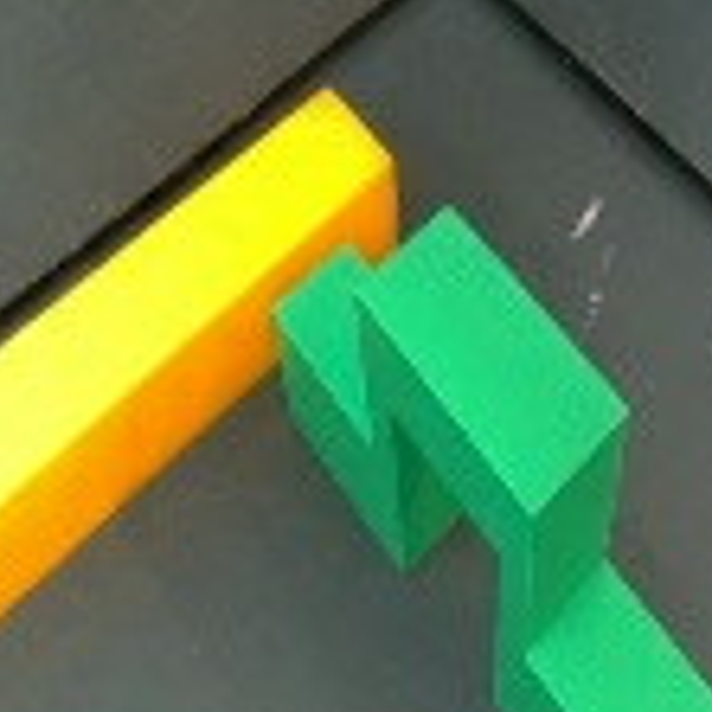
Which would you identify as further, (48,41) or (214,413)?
(48,41)

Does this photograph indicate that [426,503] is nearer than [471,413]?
No

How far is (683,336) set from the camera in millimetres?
342

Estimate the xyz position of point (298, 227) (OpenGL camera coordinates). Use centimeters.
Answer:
(-1.8, 3.1, -33.0)

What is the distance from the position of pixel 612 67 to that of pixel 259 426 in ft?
0.577

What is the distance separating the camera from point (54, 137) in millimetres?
367

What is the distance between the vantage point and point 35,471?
0.984 feet

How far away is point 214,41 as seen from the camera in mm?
389

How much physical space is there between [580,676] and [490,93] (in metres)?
0.208

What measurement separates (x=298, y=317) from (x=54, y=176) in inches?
4.57

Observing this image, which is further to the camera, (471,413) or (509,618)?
(509,618)

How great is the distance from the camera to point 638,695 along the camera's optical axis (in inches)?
9.63

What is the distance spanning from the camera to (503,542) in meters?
0.228

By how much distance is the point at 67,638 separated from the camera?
31.7 cm

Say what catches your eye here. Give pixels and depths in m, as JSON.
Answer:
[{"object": "green blocks", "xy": [490, 452], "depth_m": 0.215}]

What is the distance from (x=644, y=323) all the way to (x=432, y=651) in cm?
11.6

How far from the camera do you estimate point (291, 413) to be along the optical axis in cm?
33.9

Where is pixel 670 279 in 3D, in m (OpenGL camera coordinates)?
(0.114, 0.021, -0.353)
